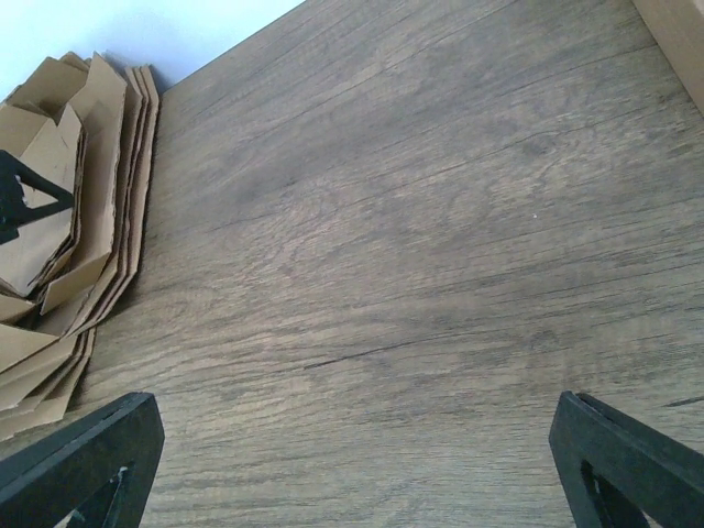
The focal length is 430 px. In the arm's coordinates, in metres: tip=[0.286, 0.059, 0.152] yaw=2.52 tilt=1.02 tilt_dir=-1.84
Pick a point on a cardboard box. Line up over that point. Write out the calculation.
Cardboard box: at (673, 21)
Going straight down, the gripper lands at: (500, 458)
Gap right in the picture: about 0.123 m
Gap up in the picture: about 0.198 m
Picture right, in the arm's axes = (cos(yaw), sin(yaw)) = (cos(2.52), sin(2.52)) = (-0.813, 0.582)
Picture up, in the arm's axes = (-sin(yaw), cos(yaw)) = (-0.582, -0.813)
Move = gap right * picture right + gap up * picture up = 0.123 * (-0.813, 0.582) + 0.198 * (-0.582, -0.813) = (-0.215, -0.089) m
New position = tip + move = (0.286, 0.059) + (-0.215, -0.089) = (0.071, -0.030) m
Length of the move = sqrt((-0.215)^2 + (-0.089)^2) = 0.233 m
Already lined up (within 0.02 m)? 0.233 >= 0.02, so no
